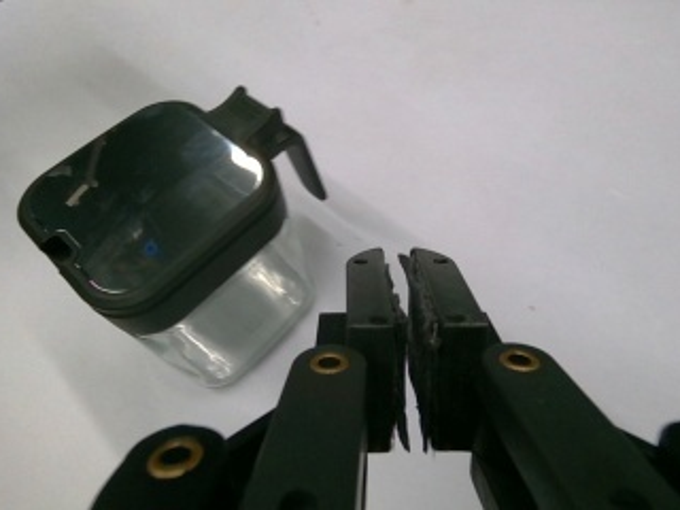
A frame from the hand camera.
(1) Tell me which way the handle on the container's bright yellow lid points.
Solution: The lid is black, not yellow.
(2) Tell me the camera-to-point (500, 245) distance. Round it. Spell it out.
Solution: Twenty-three centimetres.
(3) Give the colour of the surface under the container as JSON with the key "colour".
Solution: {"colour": "white"}
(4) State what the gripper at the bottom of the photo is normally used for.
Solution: It is normally used for grasping and holding objects.
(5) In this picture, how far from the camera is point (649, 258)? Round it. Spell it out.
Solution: Twenty-two centimetres.
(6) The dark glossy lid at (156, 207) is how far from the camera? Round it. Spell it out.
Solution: Fifteen centimetres.
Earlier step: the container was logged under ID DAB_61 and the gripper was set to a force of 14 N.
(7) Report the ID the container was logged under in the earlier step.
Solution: The container was logged under ID DAB_61.
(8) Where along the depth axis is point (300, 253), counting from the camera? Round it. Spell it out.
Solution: Twenty-four centimetres.
